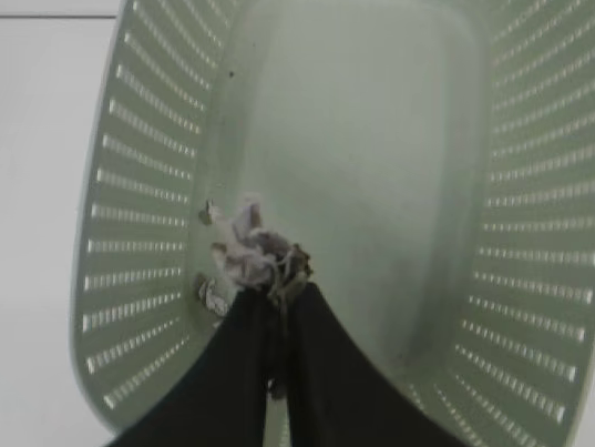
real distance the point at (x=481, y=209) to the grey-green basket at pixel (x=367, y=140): 5.9 cm
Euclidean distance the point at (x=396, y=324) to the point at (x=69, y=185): 16.7 cm
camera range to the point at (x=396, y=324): 24.8 cm
